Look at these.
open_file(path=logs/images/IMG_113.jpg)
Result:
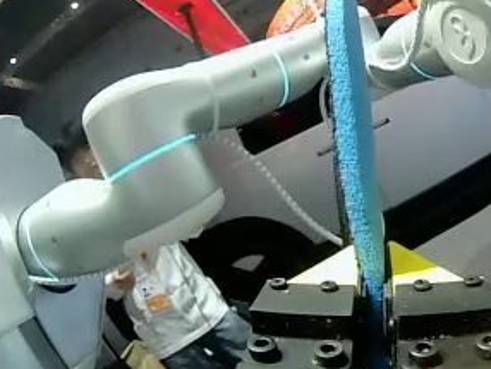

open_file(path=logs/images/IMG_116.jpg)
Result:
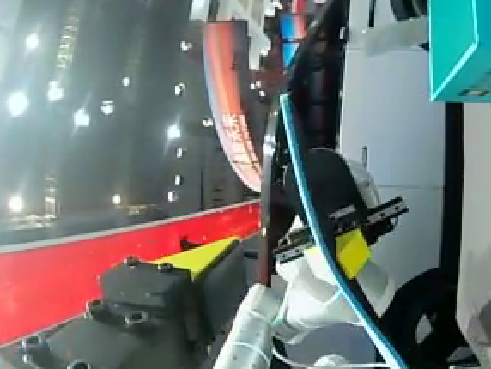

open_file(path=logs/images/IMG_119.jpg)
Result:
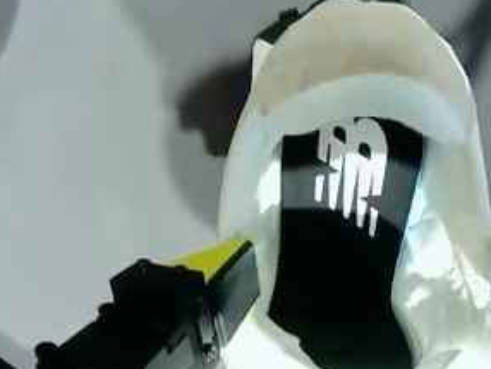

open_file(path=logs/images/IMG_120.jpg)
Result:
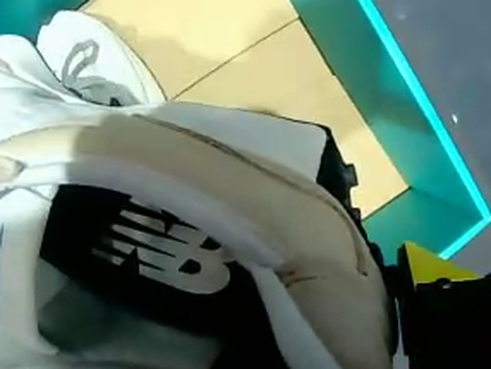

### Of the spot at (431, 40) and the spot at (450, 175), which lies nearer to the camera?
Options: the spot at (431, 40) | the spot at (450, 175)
the spot at (450, 175)

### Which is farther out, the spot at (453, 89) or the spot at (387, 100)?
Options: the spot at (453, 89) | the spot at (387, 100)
the spot at (453, 89)

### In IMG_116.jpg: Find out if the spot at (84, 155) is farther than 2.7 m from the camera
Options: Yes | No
Yes

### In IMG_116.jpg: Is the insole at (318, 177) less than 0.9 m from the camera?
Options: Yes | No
Yes

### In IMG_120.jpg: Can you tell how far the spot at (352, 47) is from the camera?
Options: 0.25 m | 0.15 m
0.25 m

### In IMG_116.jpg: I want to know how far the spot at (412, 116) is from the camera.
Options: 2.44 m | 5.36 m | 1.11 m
2.44 m

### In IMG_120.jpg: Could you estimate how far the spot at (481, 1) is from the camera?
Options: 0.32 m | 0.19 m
0.32 m

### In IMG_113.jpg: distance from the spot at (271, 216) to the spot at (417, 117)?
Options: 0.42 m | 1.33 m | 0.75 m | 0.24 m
1.33 m

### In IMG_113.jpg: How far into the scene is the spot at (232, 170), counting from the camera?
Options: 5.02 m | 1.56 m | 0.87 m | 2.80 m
2.80 m

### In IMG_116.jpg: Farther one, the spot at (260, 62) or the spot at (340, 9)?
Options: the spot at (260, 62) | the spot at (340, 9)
the spot at (260, 62)

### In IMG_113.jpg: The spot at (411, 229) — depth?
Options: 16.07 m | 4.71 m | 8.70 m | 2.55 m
2.55 m

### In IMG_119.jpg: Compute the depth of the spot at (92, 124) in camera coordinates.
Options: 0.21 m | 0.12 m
0.21 m

